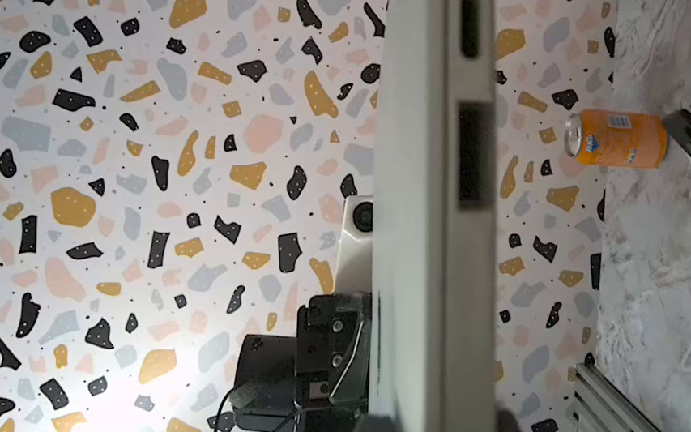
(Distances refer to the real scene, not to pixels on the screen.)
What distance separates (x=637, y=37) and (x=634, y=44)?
1.4cm

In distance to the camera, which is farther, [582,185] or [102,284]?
[102,284]

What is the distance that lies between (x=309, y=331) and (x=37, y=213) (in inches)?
26.26

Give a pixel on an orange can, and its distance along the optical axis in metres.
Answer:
[617,140], 0.612 metres

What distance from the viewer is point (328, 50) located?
85.0 centimetres

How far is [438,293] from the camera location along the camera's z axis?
0.068 metres

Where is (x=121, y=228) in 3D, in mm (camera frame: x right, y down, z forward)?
(-326, 8, 907)

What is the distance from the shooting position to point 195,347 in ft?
3.002

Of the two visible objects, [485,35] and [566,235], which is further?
[566,235]

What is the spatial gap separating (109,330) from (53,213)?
183mm

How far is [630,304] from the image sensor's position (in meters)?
0.709

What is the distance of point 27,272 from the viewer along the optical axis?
922mm

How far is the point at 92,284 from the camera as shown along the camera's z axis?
91.7cm

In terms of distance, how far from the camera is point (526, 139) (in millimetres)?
846

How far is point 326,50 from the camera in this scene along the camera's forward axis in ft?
2.790

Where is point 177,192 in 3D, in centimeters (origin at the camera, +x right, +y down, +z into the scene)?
(-24.7, -4.1, 89.5)

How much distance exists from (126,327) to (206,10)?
1.517 feet
